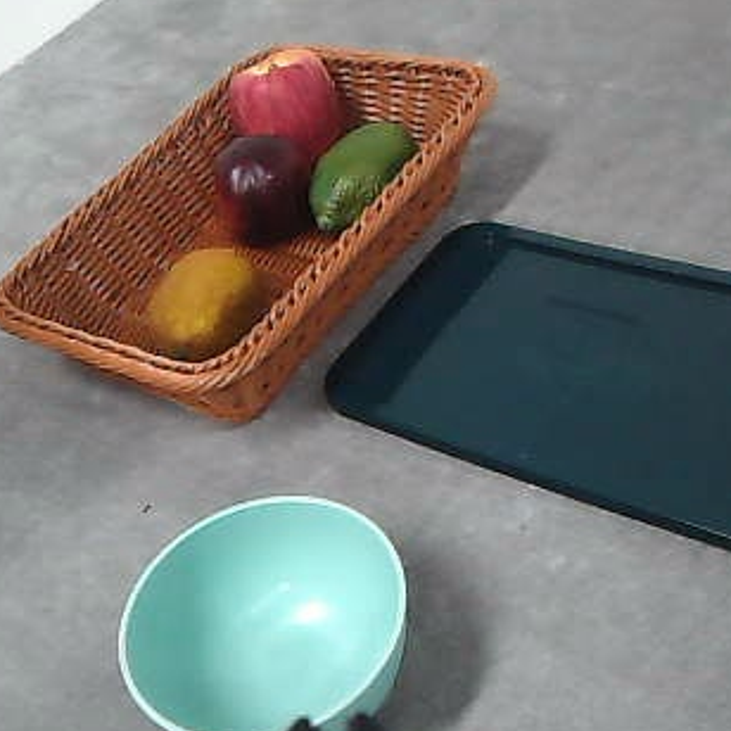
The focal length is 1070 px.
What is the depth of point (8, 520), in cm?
57.8
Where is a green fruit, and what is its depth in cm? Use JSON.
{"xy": [361, 174], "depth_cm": 61.0}
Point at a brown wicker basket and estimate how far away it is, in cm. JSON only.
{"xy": [77, 285], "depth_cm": 64.4}
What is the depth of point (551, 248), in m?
0.607
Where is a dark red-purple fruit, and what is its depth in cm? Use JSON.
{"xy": [257, 179], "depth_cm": 62.6}
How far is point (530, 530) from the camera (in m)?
0.491
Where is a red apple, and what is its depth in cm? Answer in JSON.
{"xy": [290, 96], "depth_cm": 65.7}
